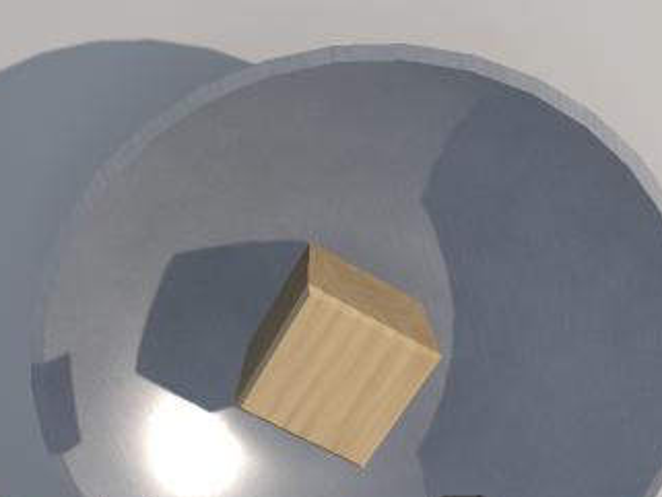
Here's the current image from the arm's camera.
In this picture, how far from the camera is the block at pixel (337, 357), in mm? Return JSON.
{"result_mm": 147}
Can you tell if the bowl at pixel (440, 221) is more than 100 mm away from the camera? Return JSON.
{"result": true}
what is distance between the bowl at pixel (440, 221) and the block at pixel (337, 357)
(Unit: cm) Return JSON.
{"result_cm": 5.1}
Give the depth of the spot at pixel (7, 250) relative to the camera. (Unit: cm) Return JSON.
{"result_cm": 18.0}
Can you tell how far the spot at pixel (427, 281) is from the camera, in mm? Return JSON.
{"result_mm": 181}
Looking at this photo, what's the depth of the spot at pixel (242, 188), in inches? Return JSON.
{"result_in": 6.4}
